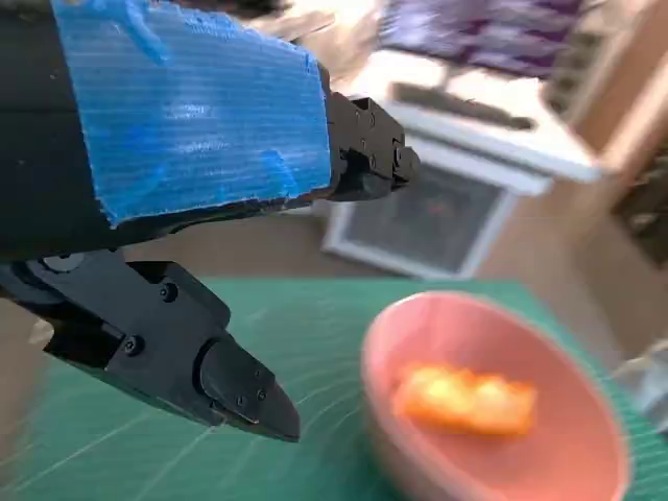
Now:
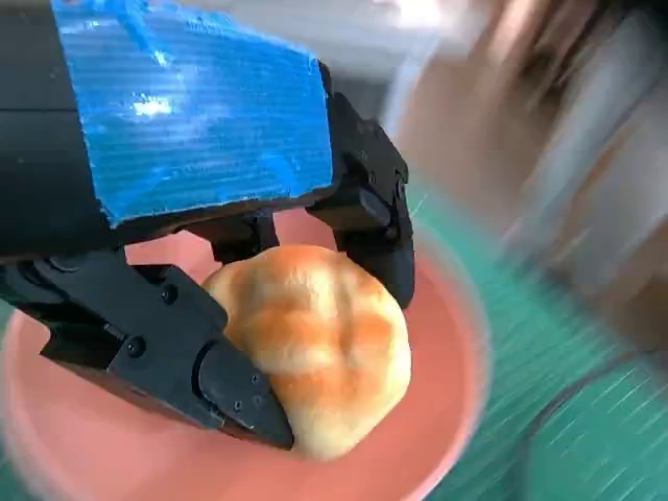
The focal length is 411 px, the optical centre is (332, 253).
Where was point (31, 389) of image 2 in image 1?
[383, 396]
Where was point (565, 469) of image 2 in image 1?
out of view
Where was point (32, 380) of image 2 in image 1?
[382, 391]
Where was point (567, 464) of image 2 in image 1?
out of view
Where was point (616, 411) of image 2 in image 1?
out of view
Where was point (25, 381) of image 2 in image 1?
[381, 390]
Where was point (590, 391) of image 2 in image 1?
out of view
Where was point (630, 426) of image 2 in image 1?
out of view
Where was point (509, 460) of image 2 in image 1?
out of view
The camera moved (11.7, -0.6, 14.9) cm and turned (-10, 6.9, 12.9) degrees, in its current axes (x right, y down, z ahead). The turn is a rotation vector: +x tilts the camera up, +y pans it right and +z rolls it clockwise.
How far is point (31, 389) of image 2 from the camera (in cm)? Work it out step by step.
Match in image 1: (383, 396)
Lens distortion: small
Corrected for the turn = (383, 396) rotated by (10, -6.9, -12.9) degrees = (354, 310)
Disparity in x = 354 − 31 = 323 px
Pixels from centre = 354 − 332 = 22 px
Depth = (focal length × move right − pixels from centre × move ahead) / disparity = (411 × 11.7 − 22 × 14.9) / 323 = (4808.7 − 327.8) / 323 = 4480.9 / 323 = 13.9 cm
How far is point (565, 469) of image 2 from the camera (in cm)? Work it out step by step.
Match in image 1: out of view, so can't triangulate
Estimated depth ≈ 23.5 cm
